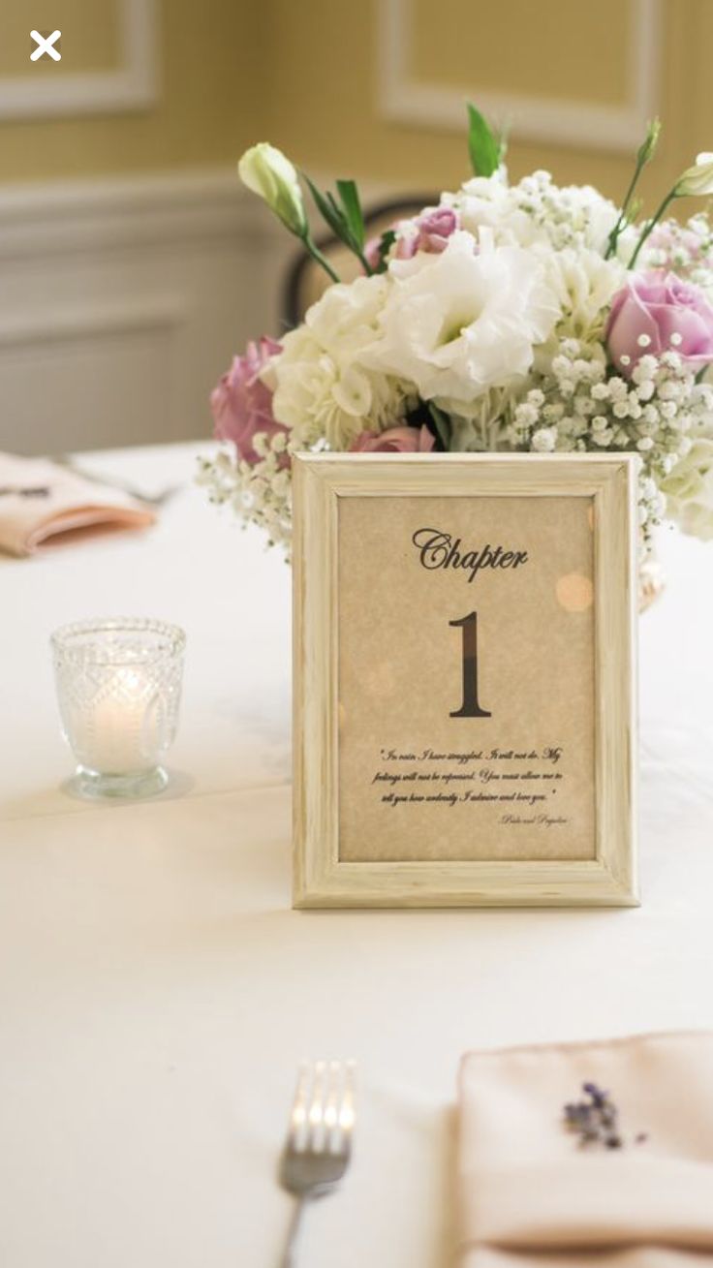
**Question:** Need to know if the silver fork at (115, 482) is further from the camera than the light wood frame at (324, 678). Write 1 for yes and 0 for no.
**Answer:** 1

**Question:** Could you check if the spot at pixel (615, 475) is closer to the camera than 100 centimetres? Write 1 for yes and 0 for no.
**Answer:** 0

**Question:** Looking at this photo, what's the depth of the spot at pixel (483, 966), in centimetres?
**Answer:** About 124.8 centimetres.

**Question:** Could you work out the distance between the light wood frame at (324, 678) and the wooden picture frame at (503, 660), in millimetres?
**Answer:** About 83 millimetres.

